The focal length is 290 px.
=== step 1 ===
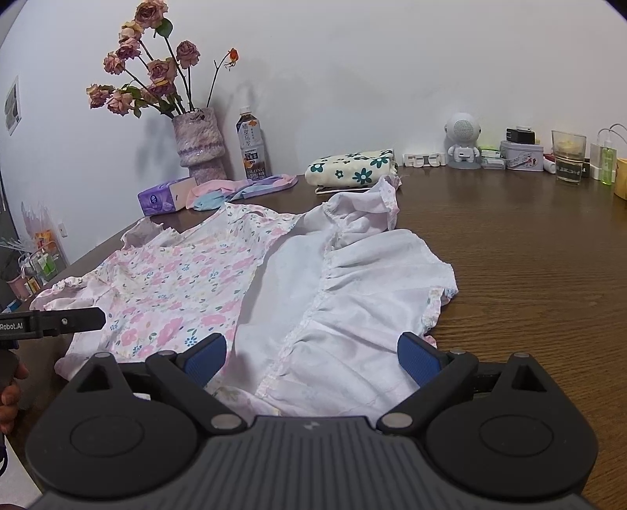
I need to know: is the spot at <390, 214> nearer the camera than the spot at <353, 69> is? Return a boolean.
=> True
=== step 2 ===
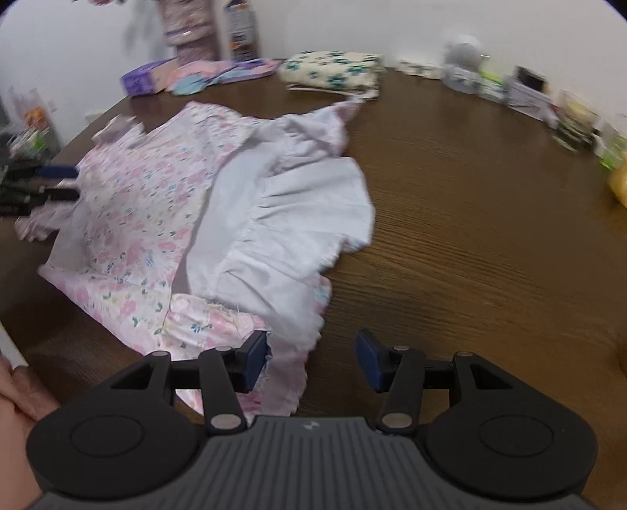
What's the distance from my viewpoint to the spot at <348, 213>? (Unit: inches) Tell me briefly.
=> Maybe 10.5 inches.
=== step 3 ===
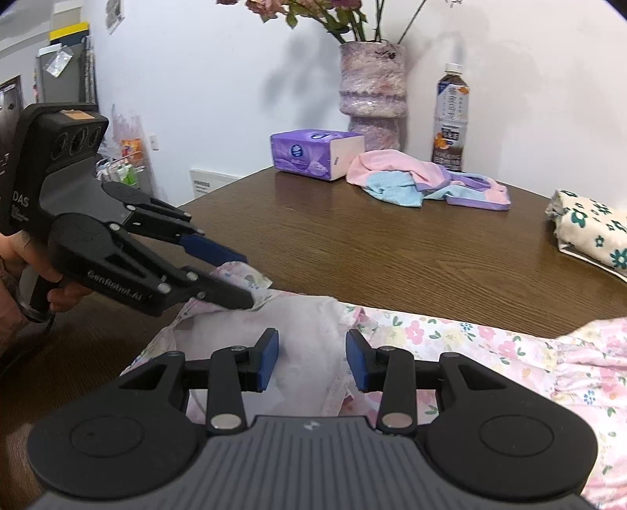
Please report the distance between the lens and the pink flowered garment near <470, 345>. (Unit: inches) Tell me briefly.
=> Looks like 6.4 inches.
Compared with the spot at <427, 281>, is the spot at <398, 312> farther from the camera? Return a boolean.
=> False
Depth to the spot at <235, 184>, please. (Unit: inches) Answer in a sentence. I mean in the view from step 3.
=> The spot at <235, 184> sits about 18.8 inches away.
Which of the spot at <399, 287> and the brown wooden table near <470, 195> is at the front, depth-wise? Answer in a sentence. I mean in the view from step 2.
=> It looks like the spot at <399, 287> is nearer.
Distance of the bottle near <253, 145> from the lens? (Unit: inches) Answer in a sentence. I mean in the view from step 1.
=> I'd say 27.6 inches.
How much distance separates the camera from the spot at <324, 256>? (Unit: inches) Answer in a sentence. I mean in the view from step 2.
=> I'd say 9.2 inches.
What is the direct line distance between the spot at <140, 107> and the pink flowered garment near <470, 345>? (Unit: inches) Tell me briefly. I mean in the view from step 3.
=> Roughly 71.1 inches.
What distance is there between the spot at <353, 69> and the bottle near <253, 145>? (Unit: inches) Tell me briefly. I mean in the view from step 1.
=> Looks like 12.7 inches.
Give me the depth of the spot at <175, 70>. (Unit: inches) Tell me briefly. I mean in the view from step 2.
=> 21.1 inches, roughly.
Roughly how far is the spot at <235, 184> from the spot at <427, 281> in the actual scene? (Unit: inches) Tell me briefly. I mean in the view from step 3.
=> 14.3 inches or so.
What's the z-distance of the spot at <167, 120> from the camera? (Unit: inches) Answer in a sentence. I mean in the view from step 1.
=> The depth is 31.2 inches.
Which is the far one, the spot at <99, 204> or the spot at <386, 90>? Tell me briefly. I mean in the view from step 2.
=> The spot at <386, 90>, by depth.
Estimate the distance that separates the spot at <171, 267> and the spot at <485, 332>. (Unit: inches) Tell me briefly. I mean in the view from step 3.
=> About 8.2 inches.
